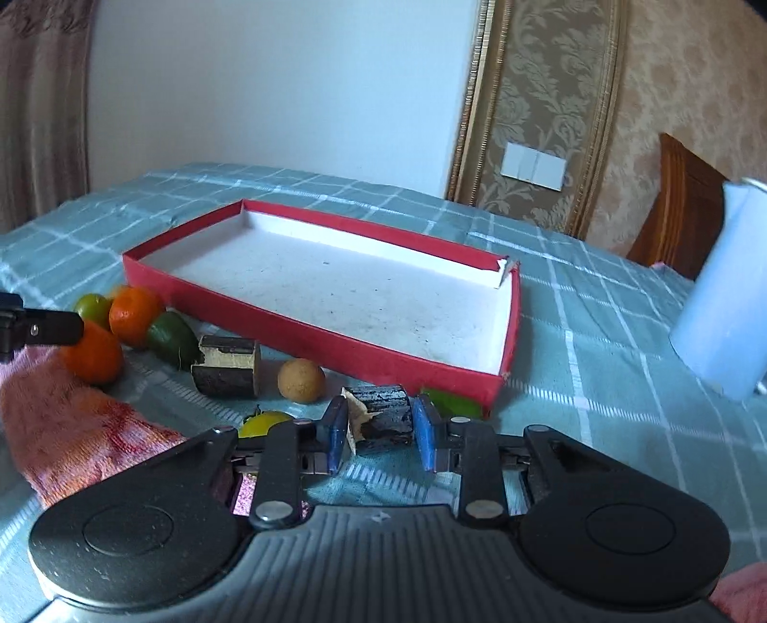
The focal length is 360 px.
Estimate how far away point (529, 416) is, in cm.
21.4
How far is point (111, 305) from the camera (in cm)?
20.2
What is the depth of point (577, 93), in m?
0.684
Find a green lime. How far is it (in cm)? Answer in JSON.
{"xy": [451, 405], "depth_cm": 19.3}
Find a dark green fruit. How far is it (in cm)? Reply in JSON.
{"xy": [170, 338], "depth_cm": 19.5}
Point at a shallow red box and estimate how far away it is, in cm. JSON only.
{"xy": [269, 314], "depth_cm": 21.0}
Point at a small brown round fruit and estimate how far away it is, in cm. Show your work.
Position in the image: (301, 380)
Edges: (277, 381), (326, 381)
Size in pixels = 326 − 277 = 49 px
Physical size ≈ 2.7 cm
Depth = focal length × physical size ÷ size in pixels = 360 × 2.7 ÷ 49 = 19.8 cm
